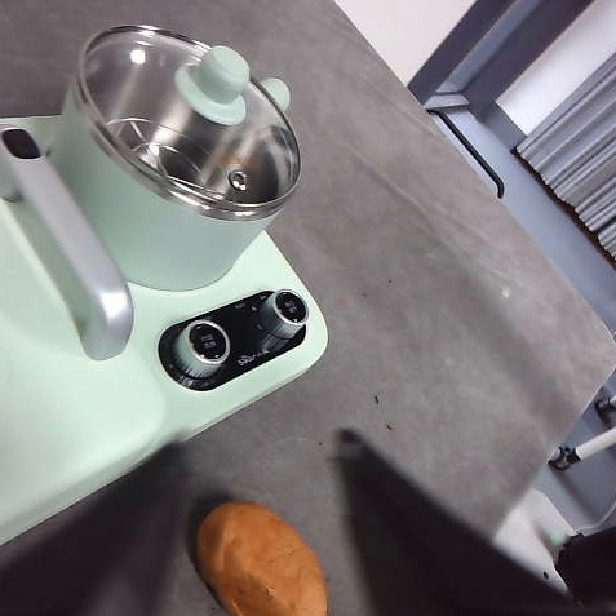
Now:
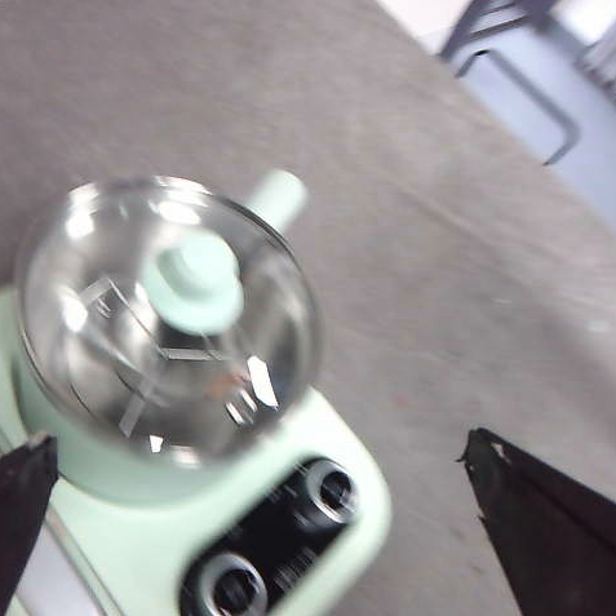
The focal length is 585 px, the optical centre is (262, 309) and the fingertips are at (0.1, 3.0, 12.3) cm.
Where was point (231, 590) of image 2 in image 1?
[205, 336]
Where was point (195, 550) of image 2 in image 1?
[177, 318]
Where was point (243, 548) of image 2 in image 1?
[217, 321]
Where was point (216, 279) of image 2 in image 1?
[237, 80]
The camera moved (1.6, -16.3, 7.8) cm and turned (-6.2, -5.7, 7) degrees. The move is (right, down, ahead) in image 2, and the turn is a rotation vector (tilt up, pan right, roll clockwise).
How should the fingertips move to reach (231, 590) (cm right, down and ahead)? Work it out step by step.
Same point in image 1: (205, 336)
Lens distortion: small
Corrected for the turn = (205, 336) rotated by (6.2, 5.7, -7) degrees = (263, 276)
Shift in y = 276 - 590 = -314 px
Pixels from centre = 276 - 309 = -33 px
Depth = (focal length * move down - pixels from centre * move ahead) / shift = (585 * (-16.3) - (-33) * 7.8) / (-314) = (-9535.5 - (-257.4)) / (-314) = -9278.1 / (-314) = 29.5 cm
Right of the camera = (x - centre x) * depth / focal length = (231 - 262) * 29.5 / 585 = -1.6 cm
Down from the camera = (y - centre y) * depth / focal length = (590 - 309) * 29.5 / 585 = 14.2 cm
Offset = (right, down, depth) - fingertips = (-1.6, 14.2, 29.5) - (0.1, 3.0, 12.3) = (-1.7, 11.2, 17.2) cm
Between the fingers? no
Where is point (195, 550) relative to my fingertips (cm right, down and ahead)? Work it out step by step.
Same point in image 1: (177, 318)
Lens distortion: small
Corrected for the turn = (177, 318) rotated by (6.2, 5.7, -7) degrees = (233, 262)
Shift in y = 262 - 550 = -288 px
Pixels from centre = 262 - 309 = -47 px
Depth = (focal length * move down - pixels from centre * move ahead) / shift = (585 * (-16.3) - (-47) * 7.8) / (-288) = (-9535.5 - (-366.6)) / (-288) = -9168.9 / (-288) = 31.8 cm
Right of the camera = (x - centre x) * depth / focal length = (195 - 262) * 31.8 / 585 = -3.6 cm
Down from the camera = (y - centre y) * depth / focal length = (550 - 309) * 31.8 / 585 = 13.1 cm
Offset = (right, down, depth) - fingertips = (-3.6, 13.1, 31.8) - (0.1, 3.0, 12.3) = (-3.7, 10.1, 19.5) cm
Between the fingers? no
